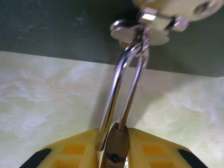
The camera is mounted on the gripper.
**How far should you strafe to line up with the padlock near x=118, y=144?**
0.3 cm to the right

